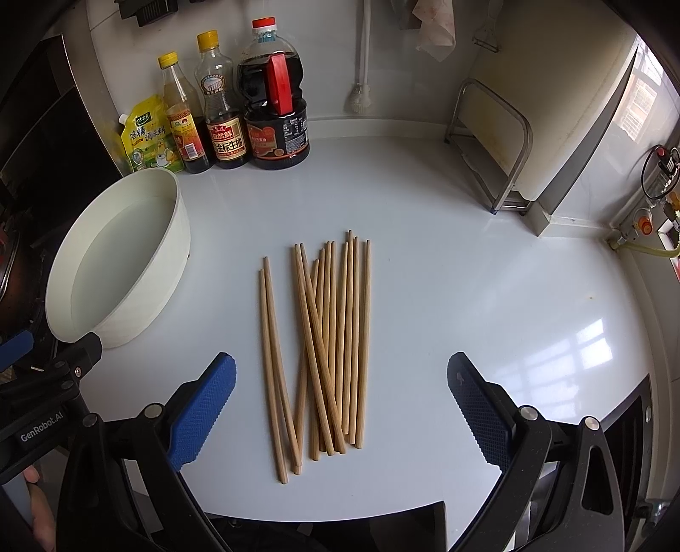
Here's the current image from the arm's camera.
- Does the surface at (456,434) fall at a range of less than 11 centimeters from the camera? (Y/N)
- N
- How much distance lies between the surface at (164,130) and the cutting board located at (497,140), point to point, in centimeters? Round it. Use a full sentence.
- The cutting board located at (497,140) lies at a distance from the surface at (164,130) of about 59 centimeters.
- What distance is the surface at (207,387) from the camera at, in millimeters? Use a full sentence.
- From where the picture was taken, the surface at (207,387) is about 84 millimeters away.
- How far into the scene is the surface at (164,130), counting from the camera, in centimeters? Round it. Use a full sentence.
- In this image, the depth of the surface at (164,130) is roughly 34 centimeters.
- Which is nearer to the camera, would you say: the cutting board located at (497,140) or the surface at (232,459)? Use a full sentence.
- Between the surface at (232,459) and the cutting board located at (497,140), the nearer to the camera turns out to be the surface at (232,459).
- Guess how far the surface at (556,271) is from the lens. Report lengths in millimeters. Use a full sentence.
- Measured from the camera, the surface at (556,271) is 317 millimeters away.
